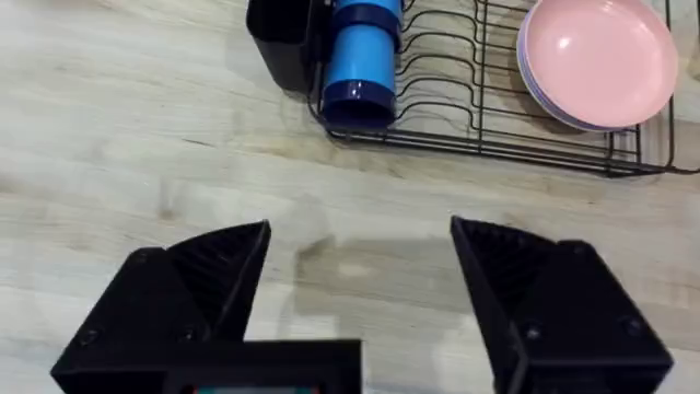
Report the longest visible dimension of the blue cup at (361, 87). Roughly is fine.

Around 0.10m, longest side.

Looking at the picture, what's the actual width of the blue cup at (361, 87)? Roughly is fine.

Just about 0.07m.

